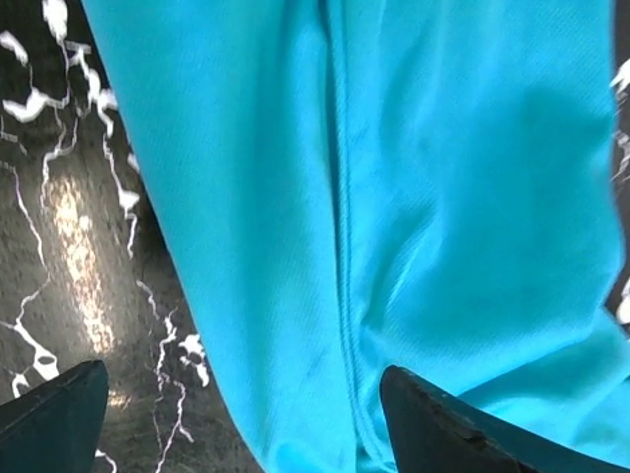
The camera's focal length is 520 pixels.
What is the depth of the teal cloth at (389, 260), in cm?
20.2
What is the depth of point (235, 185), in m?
0.201
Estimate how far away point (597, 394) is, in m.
0.240
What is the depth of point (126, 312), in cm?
23.1
